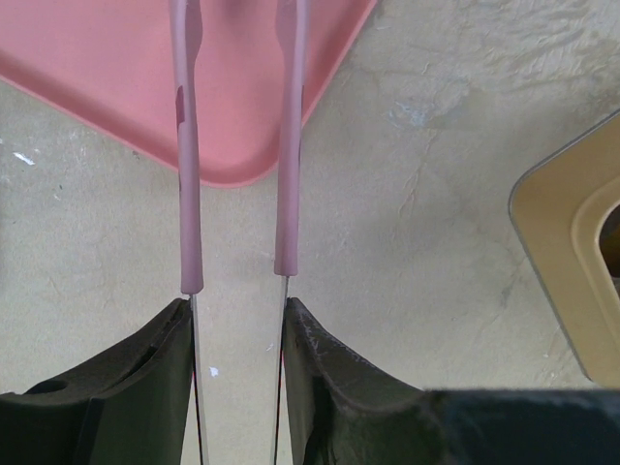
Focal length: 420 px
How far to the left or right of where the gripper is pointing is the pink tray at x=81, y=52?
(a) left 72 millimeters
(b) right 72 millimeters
a
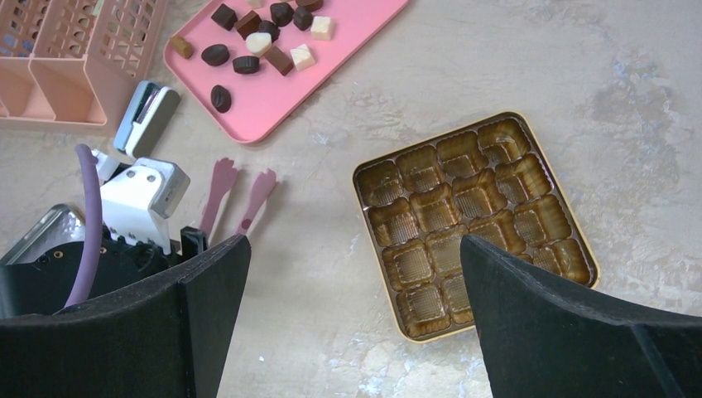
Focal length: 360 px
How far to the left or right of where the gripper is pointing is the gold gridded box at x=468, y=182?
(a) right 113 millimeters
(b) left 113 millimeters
a
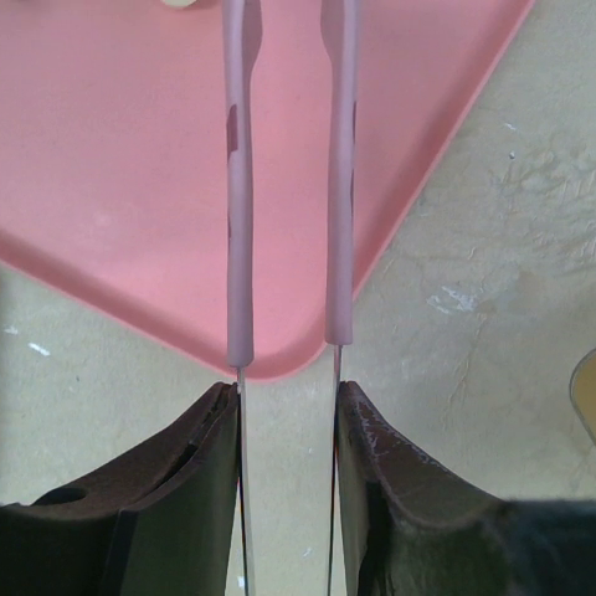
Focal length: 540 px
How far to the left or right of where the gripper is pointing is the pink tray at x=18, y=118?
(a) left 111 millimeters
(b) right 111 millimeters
a
